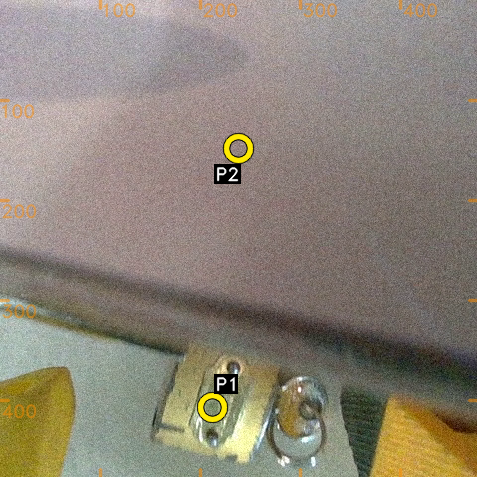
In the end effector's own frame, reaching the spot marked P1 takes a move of 0.1 cm right, 1.7 cm down and 0.9 cm forward.
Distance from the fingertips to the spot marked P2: 7.0 cm.
